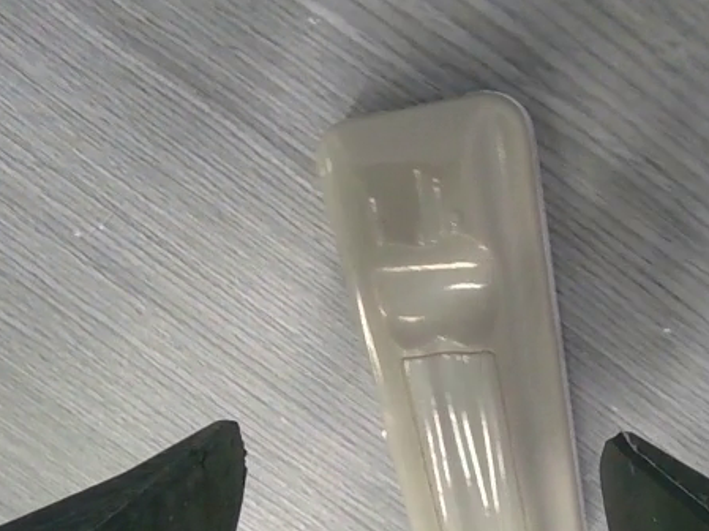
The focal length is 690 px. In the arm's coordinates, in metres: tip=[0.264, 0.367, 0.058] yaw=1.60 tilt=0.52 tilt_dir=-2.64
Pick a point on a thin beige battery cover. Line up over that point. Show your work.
Thin beige battery cover: pixel (428, 169)
Where the gripper would land: (445, 393)
Offset right in the image ~ -0.004 m
Offset up in the image ~ 0.054 m
Image right, in the arm's axes = (cos(yaw), sin(yaw)) = (cos(1.60), sin(1.60)) = (-0.029, 1.000)
Image up, in the arm's axes = (-sin(yaw), cos(yaw)) = (-1.000, -0.029)
Move = offset right * image right + offset up * image up = -0.004 * (-0.029, 1.000) + 0.054 * (-1.000, -0.029) = (-0.054, -0.006) m
New position = tip + move = (0.264, 0.367) + (-0.054, -0.006) = (0.210, 0.361) m
Length of the move = sqrt((-0.054)**2 + (-0.006)**2) = 0.054 m
Lined up already (within 0.02 m)? 0.054 >= 0.02, so no
